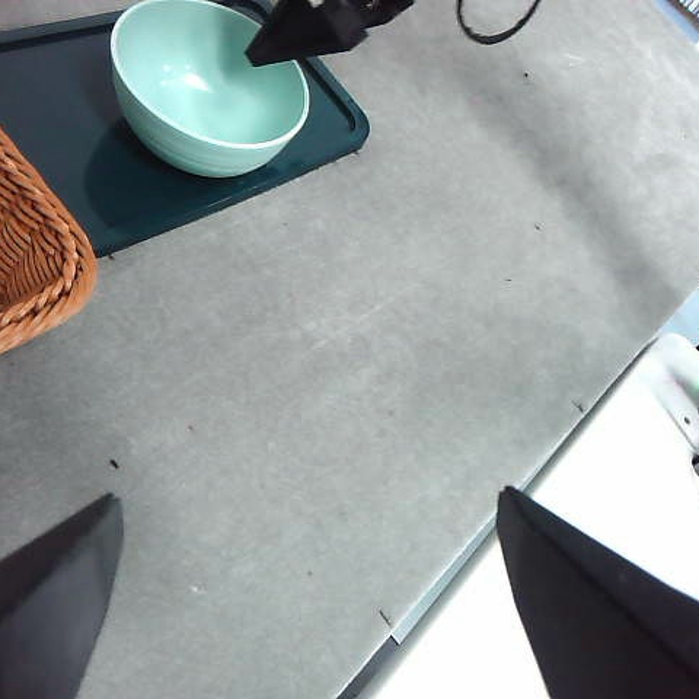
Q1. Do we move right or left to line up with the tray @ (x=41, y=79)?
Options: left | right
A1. left

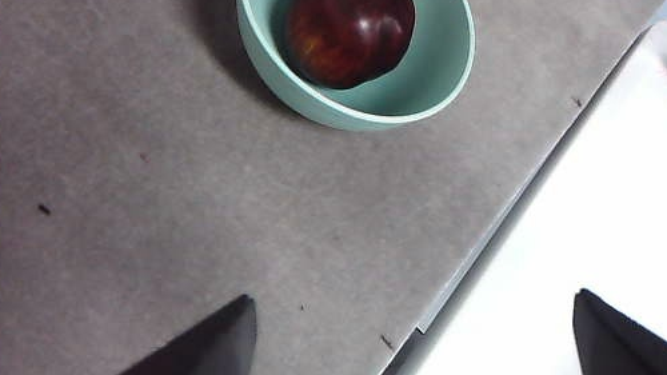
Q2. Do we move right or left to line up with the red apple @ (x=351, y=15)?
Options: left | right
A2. left

